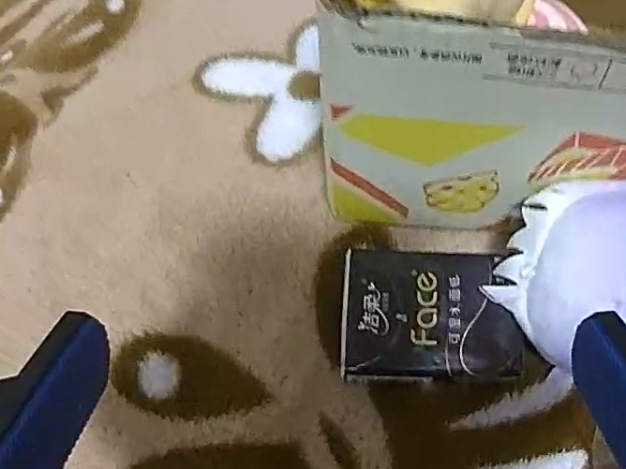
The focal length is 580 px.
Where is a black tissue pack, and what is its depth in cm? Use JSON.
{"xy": [424, 328], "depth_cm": 19.5}
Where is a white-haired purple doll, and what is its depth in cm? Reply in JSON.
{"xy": [621, 271], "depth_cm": 16.8}
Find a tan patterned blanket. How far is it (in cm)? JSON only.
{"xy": [179, 219], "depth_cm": 24.3}
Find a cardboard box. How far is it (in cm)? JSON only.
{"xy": [621, 124], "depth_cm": 17.0}
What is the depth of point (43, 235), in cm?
24.5
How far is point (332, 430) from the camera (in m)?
0.193
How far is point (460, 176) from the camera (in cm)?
20.2
